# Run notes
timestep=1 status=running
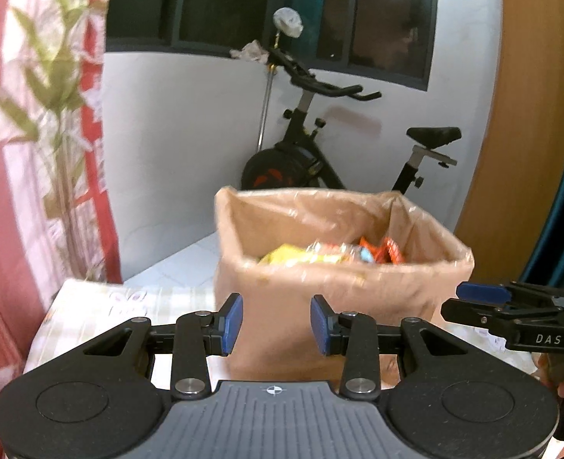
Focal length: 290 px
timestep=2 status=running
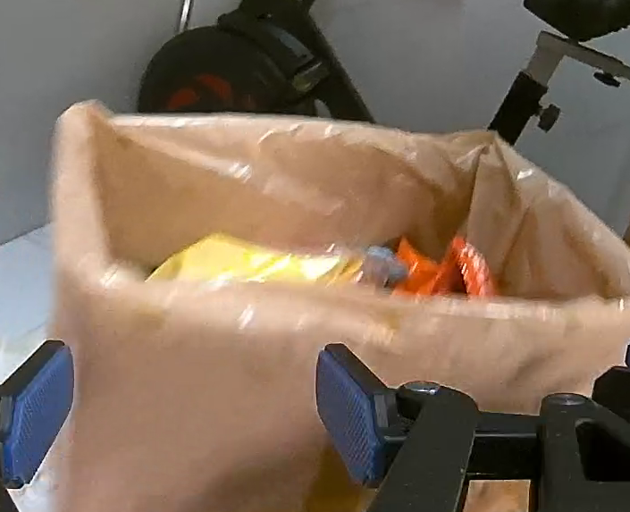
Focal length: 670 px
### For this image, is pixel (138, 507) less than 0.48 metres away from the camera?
yes

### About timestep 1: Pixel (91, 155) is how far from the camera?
0.572 metres

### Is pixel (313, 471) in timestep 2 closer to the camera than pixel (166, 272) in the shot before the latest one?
yes

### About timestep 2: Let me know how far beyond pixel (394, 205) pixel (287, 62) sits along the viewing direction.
0.853 metres

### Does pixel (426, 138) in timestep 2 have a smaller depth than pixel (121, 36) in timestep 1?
yes

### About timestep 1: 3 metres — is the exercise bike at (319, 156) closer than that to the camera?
yes

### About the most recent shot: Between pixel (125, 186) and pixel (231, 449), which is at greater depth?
pixel (125, 186)

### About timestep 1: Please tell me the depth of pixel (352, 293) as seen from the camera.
0.253 metres

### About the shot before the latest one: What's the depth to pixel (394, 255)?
0.380 metres

